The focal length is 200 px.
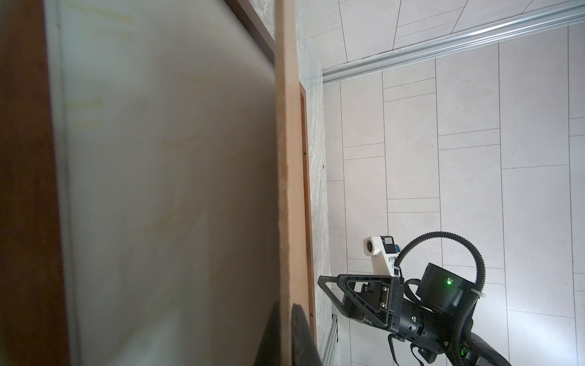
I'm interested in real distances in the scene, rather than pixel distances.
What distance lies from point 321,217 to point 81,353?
0.480 meters

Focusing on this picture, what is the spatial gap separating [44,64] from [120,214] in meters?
0.053

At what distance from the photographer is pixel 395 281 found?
316 mm

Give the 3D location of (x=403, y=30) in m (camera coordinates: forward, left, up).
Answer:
(0.501, -0.295, 0.369)

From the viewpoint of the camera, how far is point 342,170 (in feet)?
2.172

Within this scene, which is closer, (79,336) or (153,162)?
(79,336)

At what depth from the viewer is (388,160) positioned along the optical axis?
0.615m

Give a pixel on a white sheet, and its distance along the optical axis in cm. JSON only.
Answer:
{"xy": [159, 159], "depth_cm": 10.2}

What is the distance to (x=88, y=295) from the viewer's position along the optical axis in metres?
0.077

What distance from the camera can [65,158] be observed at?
72mm

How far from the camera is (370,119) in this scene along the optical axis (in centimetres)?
63.3

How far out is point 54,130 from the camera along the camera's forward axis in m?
0.069

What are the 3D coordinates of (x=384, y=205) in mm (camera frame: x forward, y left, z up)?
(619, -306, -40)

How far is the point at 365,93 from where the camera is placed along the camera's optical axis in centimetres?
63.8

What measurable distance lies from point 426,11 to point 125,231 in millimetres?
653

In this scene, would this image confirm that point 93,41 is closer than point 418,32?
Yes

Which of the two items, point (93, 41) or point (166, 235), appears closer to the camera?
point (93, 41)

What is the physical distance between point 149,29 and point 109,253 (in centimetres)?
9.9
